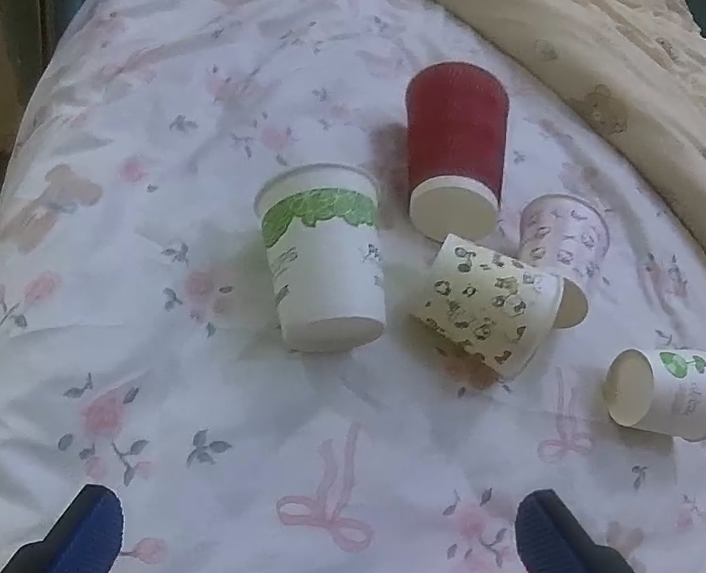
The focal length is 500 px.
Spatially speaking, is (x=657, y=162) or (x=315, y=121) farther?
(x=657, y=162)

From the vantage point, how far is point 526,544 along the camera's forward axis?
0.331 ft

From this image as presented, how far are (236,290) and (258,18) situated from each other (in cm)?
31.2

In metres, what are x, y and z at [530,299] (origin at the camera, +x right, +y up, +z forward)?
(0.096, -0.005, 0.259)

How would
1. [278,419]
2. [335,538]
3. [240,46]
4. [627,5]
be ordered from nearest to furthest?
[335,538], [278,419], [240,46], [627,5]

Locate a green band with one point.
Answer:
(322, 213)

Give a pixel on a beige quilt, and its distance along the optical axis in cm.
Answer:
(679, 45), 72.7 cm

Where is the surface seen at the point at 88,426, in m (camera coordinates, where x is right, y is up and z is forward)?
(-0.122, -0.062, 0.201)

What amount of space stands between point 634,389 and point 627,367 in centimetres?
1.7

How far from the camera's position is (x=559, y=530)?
0.290ft

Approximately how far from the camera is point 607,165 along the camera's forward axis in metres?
0.47

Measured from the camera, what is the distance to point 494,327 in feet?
0.86

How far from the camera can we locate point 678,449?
0.32 metres

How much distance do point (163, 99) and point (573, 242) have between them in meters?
0.30

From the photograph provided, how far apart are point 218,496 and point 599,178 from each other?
1.502ft

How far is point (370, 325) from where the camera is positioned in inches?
9.72

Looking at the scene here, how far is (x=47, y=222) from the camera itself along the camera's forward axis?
24.3 cm

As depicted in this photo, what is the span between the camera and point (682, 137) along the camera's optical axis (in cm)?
46.5

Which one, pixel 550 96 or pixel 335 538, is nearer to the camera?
pixel 335 538
